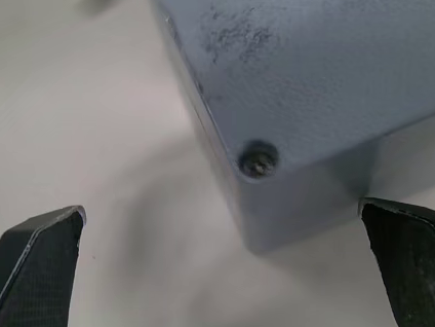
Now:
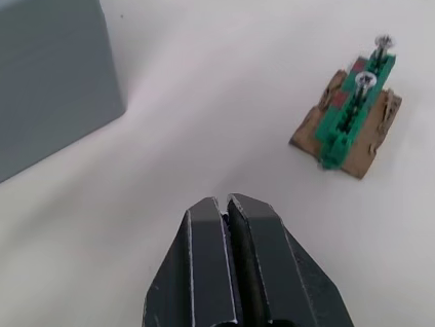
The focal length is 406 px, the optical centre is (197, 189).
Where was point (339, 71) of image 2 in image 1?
out of view
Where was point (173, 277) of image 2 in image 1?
on the gripper
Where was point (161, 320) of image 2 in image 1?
on the gripper
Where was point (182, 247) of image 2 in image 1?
on the gripper
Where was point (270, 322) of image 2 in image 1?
on the gripper
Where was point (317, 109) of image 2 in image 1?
out of view
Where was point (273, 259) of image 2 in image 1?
on the gripper
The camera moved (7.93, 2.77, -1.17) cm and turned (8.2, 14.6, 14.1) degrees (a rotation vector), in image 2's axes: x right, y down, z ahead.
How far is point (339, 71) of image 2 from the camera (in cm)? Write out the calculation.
Match in image 1: out of view, so can't triangulate
Depth ≈ 15.1 cm
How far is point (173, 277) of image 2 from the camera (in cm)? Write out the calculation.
Match in image 1: it moves with the camera, so can't triangulate
Depth ≈ 6.9 cm
